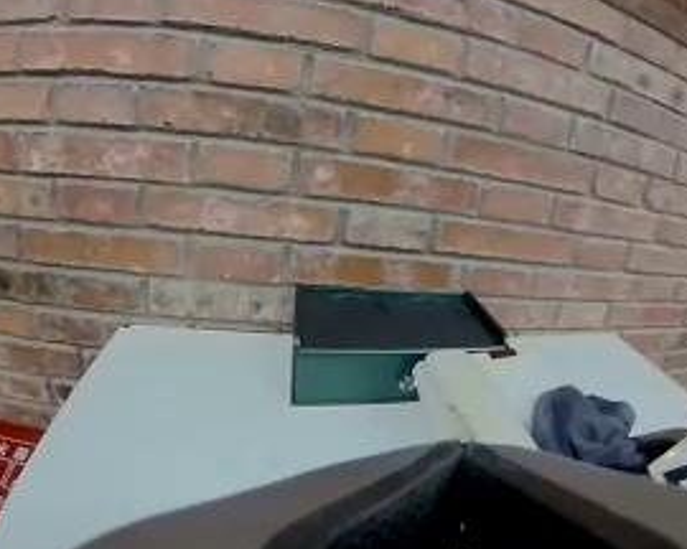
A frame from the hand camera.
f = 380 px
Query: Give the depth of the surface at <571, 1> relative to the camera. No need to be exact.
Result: 38 cm
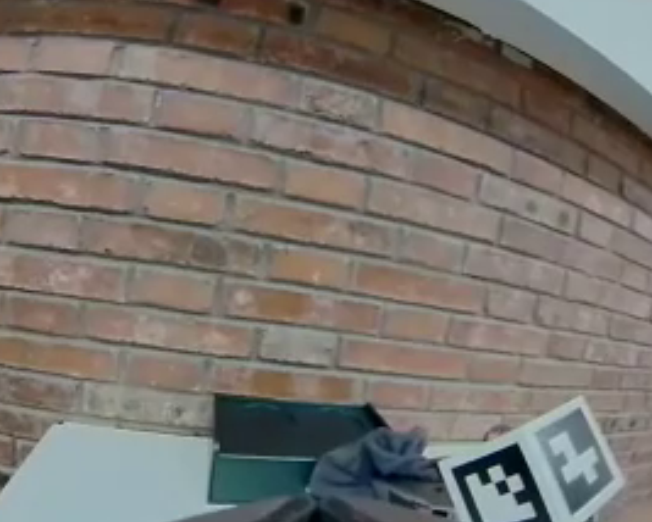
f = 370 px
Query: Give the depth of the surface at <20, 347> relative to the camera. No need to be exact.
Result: 42 cm
